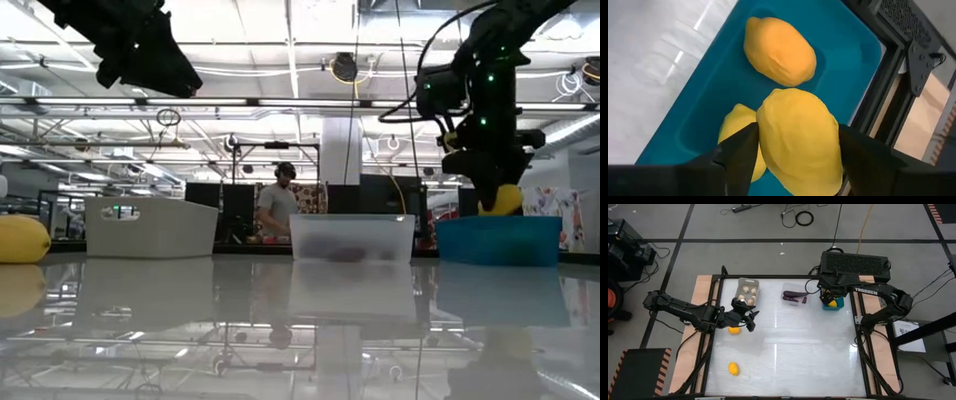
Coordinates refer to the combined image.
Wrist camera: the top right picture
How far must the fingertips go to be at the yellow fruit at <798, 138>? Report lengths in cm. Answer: approximately 2.1cm
